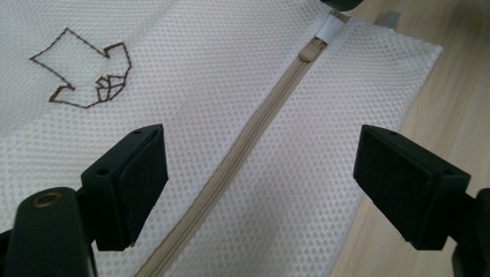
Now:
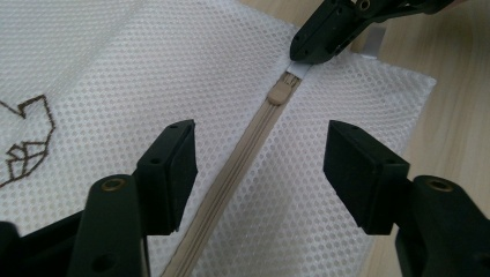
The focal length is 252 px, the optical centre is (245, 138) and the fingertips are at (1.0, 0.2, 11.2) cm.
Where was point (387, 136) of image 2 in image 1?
[398, 92]
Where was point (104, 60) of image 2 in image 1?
[170, 18]
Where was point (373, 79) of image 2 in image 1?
[390, 46]
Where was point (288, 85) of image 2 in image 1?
[317, 47]
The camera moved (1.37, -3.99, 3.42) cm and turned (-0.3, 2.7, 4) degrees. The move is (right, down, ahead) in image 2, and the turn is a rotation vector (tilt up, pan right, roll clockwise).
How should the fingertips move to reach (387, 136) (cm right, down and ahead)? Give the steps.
Same point in image 1: (398, 92)
Lens distortion: small
Without the rotation = (398, 92) rotated by (0.3, -2.7, -4) degrees = (379, 82)
Disparity in y = 82 - 136 = -54 px
Pixels from centre = 82 - 138 = -56 px
Depth = (focal length · move down - pixels from centre · move ahead) / disparity = (252 · (-3.99) - (-56) · 3.42) / (-54) = (-1005.48 - (-191.52)) / (-54) = -813.96 / (-54) = 15.1 cm
Right of the camera = (x - centre x) · depth / focal length = (387 - 245) · 15.1 / 252 = 8.5 cm
Down from the camera = (y - centre y) · depth / focal length = (136 - 138) · 15.1 / 252 = -0.1 cm
Offset = (right, down, depth) - fingertips = (8.5, -0.1, 15.1) - (1.0, 0.2, 11.2) = (7.5, -0.3, 3.9) cm
Between the fingers? no
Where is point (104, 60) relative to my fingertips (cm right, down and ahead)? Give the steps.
Same point in image 1: (170, 18)
Lens distortion: small
Without the rotation = (170, 18) rotated by (0.3, -2.7, -4) degrees = (148, 20)
Disparity in x = 148 - 104 = 44 px
Pixels from centre = 148 - 245 = -97 px
Depth = (focal length · move right - pixels from centre · move ahead) / disparity = (252 · 1.37 - (-97) · 3.42) / 44 = (345.24 - (-331.74)) / 44 = 676.98 / 44 = 15.4 cm
Right of the camera = (x - centre x) · depth / focal length = (104 - 245) · 15.4 / 252 = -8.6 cm
Down from the camera = (y - centre y) · depth / focal length = (60 - 138) · 15.4 / 252 = -4.8 cm
Offset = (right, down, depth) - fingertips = (-8.6, -4.8, 15.4) - (1.0, 0.2, 11.2) = (-9.6, -5.0, 4.2) cm
Between the fingers? no
